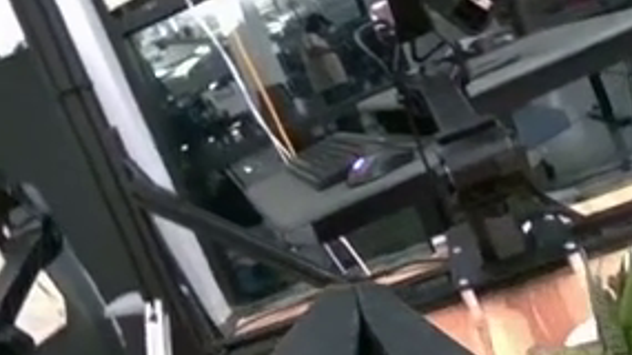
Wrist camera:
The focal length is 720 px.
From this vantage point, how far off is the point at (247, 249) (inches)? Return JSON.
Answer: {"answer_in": 30}
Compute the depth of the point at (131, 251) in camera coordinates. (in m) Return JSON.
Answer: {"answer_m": 0.77}
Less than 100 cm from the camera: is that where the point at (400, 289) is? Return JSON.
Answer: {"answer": true}
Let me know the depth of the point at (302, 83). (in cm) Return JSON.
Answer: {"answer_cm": 379}
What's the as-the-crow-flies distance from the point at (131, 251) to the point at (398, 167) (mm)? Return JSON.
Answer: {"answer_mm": 563}
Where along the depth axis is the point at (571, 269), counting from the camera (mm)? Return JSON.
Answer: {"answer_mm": 702}
